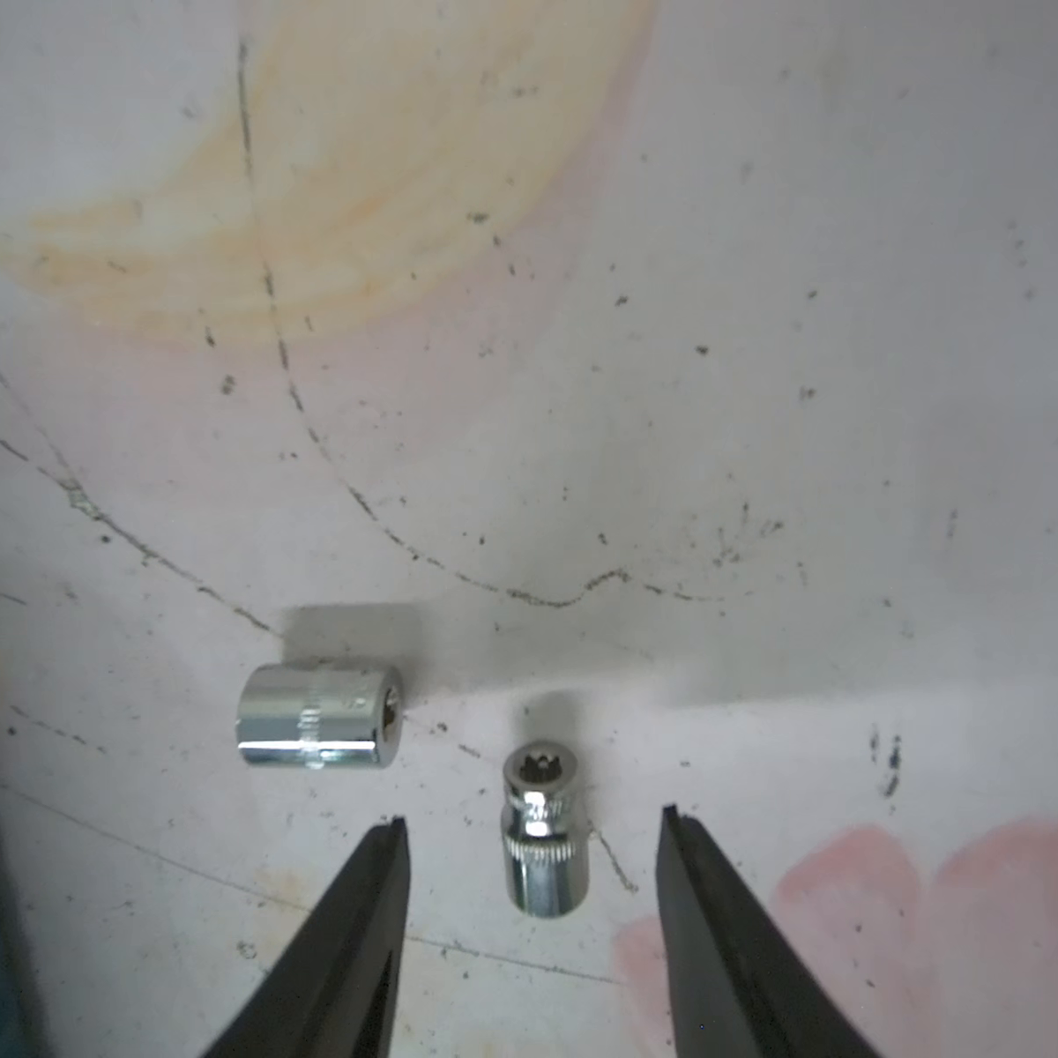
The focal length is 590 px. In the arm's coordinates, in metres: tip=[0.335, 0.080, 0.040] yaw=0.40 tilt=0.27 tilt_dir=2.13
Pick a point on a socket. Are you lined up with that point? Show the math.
Socket: pixel (540, 844)
Where the gripper would land: (533, 800)
Gap right in the picture ≈ 0.001 m
Gap up in the picture ≈ -0.008 m
Picture right, in the arm's axes = (cos(yaw), sin(yaw)) = (cos(0.40), sin(0.40)) = (0.921, 0.389)
Picture up, in the arm's axes = (-sin(yaw), cos(yaw)) = (-0.389, 0.921)
Move = gap right · picture right + gap up · picture up = 0.001 · (0.921, 0.389) + (-0.008) · (-0.389, 0.921) = (0.004, -0.007) m
New position = tip + move = (0.335, 0.080) + (0.004, -0.007) = (0.339, 0.073) m
Distance to move = √(0.004² + (-0.007)²) = 0.008 m
Lined up (within 0.02 m)? 0.008 < 0.02, so yes
